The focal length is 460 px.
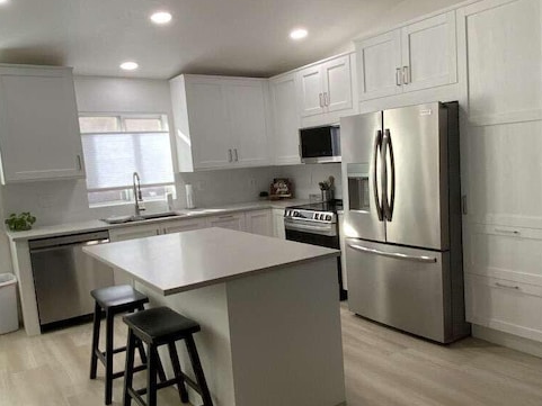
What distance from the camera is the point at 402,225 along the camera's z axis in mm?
3310

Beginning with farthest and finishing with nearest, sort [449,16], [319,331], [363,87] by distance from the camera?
[363,87]
[449,16]
[319,331]

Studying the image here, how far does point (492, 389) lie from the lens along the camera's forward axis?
256 cm

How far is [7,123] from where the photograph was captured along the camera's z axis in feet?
13.4

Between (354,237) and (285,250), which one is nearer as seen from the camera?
(285,250)

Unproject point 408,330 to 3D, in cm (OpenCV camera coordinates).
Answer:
(104, 96, 340)

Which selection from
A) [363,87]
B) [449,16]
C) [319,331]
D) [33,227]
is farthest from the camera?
[33,227]

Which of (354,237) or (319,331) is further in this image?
(354,237)

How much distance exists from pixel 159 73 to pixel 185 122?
592 millimetres

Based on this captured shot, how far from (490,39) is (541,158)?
83cm

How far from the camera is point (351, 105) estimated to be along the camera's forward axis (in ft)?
14.1

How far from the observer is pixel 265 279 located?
90.2 inches

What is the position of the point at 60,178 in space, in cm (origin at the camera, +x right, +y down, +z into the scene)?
(-197, -23, 435)

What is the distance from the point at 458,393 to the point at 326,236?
1.95 metres

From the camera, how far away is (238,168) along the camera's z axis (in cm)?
552

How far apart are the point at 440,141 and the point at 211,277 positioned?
1.84 m

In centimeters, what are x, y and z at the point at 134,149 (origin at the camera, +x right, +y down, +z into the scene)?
(-149, -60, 507)

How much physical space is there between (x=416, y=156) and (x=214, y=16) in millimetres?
2076

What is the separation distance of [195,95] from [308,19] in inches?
59.3

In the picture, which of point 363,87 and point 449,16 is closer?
point 449,16

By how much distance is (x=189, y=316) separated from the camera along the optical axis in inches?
101

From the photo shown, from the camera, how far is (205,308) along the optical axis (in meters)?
2.39

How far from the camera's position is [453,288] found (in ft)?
10.5
